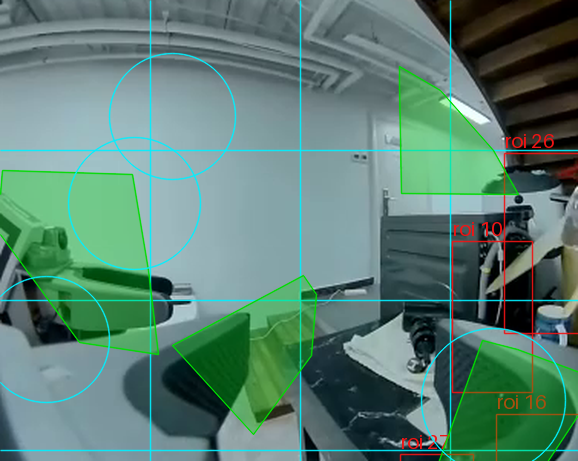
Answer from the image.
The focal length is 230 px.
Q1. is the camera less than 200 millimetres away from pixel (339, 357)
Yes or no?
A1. No.

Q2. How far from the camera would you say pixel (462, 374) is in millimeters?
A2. 61

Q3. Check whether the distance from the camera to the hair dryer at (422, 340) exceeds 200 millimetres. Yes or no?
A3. Yes.

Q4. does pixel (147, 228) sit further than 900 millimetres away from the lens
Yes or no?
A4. Yes.

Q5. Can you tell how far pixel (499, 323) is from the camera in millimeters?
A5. 581

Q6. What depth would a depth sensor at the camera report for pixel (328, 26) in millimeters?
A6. 1467

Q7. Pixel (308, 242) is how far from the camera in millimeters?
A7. 2285

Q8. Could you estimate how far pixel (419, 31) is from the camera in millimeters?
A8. 1257

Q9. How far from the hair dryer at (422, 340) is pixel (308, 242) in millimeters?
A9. 1899

